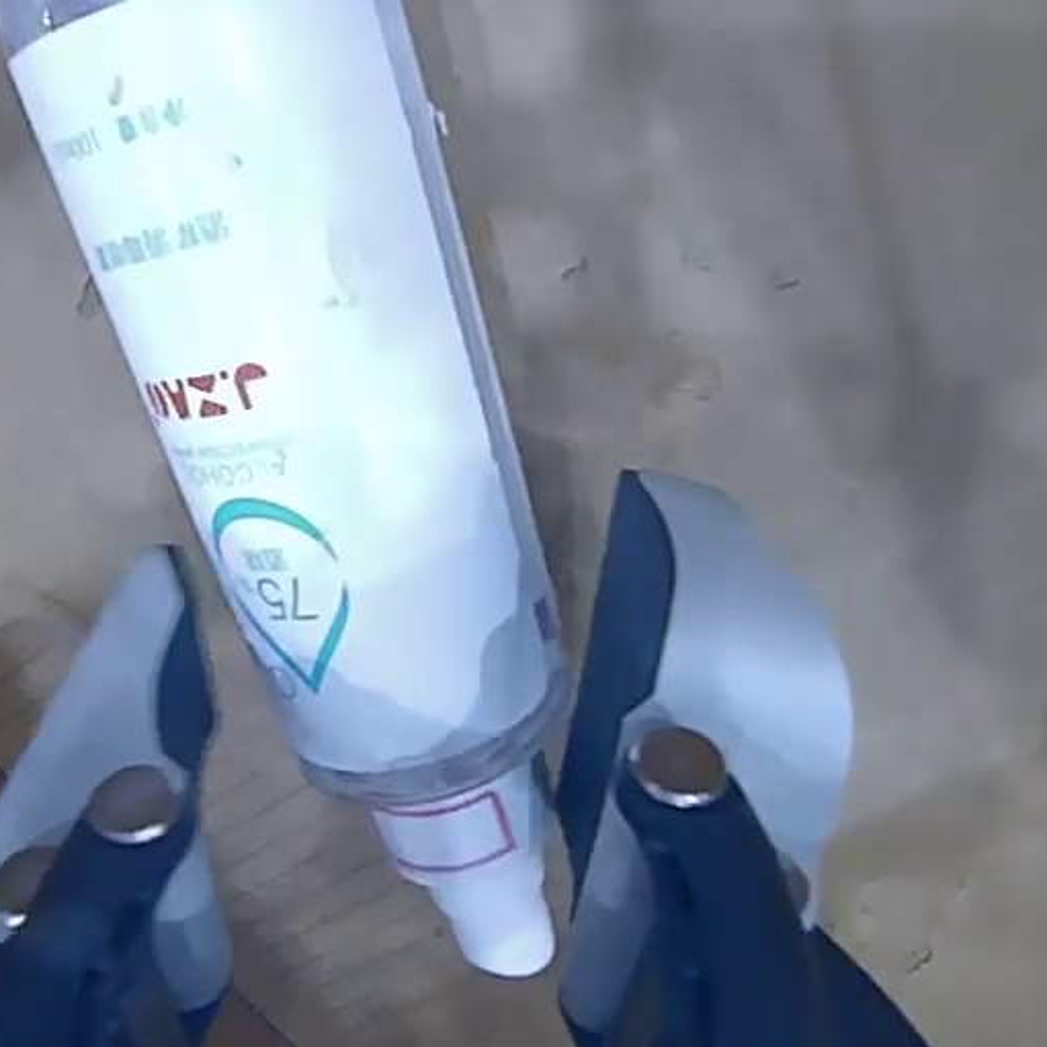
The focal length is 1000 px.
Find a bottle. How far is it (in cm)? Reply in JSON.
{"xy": [222, 91], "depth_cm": 8.7}
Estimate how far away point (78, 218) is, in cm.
9.7
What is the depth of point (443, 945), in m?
0.178
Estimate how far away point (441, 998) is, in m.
0.183
